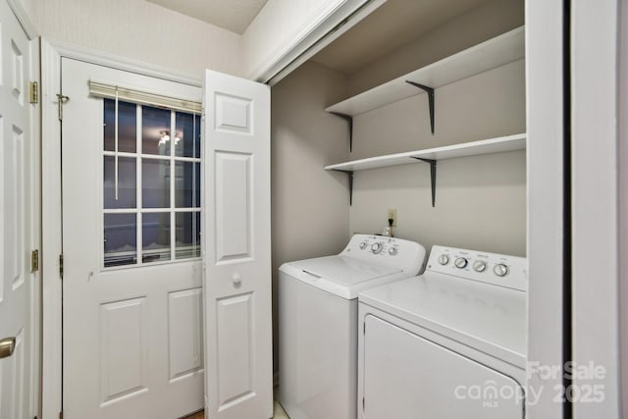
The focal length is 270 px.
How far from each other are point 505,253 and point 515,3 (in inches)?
52.1

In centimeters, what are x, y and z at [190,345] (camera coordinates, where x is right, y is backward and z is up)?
(-79, -175, -87)

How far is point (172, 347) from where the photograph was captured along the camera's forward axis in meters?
1.69

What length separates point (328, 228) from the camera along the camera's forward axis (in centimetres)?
232

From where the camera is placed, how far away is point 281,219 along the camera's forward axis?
81.5 inches

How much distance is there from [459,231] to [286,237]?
1.19 metres

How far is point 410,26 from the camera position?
177cm

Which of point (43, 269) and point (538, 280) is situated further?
point (43, 269)

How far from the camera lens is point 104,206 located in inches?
59.3

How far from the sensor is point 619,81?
0.36m

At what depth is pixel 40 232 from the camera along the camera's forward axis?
133 centimetres

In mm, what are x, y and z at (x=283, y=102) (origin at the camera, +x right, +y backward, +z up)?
(-236, -2088, 816)

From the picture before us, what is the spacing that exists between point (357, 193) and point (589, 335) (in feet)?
6.59

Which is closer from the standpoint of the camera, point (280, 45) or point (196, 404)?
point (280, 45)

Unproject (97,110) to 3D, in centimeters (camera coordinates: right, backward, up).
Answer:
(-117, -148, 53)

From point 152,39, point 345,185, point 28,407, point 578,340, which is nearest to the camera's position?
point 578,340

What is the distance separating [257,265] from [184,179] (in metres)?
0.72

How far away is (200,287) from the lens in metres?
1.78

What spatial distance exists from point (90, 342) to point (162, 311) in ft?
1.15

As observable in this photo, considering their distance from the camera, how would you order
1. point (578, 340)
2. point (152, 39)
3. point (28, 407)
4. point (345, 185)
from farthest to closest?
point (345, 185), point (152, 39), point (28, 407), point (578, 340)

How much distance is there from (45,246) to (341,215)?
1.89 meters

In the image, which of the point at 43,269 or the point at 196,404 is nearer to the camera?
the point at 43,269

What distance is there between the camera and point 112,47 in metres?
1.49
